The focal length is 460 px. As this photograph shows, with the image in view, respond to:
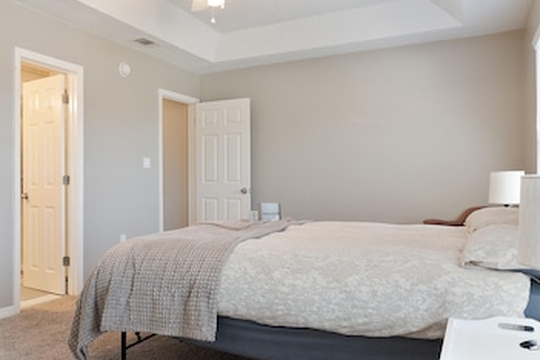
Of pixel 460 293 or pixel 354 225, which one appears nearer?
pixel 460 293

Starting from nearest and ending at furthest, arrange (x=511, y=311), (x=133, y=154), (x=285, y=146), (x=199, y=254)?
1. (x=511, y=311)
2. (x=199, y=254)
3. (x=133, y=154)
4. (x=285, y=146)

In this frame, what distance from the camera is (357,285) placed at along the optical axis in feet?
6.47

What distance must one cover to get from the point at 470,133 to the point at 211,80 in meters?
2.97

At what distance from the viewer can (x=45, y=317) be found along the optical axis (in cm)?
331

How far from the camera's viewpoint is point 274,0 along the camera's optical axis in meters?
4.46

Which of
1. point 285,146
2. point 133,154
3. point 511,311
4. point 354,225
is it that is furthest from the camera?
point 285,146

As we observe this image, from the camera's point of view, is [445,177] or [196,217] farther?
[196,217]

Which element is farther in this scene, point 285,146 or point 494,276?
point 285,146

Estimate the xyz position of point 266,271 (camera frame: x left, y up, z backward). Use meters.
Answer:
(0.02, -0.41, -2.09)

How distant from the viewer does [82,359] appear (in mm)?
2232

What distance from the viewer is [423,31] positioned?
4.66 m

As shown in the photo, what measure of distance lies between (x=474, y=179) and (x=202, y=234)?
325 cm

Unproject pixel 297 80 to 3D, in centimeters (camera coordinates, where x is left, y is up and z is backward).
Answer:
(-29, 115, -550)

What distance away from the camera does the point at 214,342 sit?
2.11 m

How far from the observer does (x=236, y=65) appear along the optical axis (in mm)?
5640

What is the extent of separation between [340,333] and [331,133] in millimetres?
3607

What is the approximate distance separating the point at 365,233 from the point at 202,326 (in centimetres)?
134

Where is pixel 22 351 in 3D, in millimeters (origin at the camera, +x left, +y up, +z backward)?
(1516, -1054, -2620)

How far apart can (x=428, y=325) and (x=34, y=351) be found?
2218mm

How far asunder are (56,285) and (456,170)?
4.04 m

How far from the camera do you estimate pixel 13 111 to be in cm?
337

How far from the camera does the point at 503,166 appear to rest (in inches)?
189
